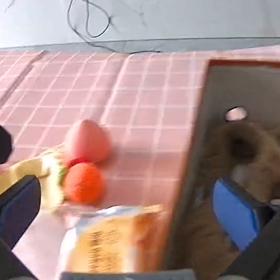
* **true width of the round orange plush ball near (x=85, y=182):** 1.7in
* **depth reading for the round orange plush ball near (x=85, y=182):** 13.9in
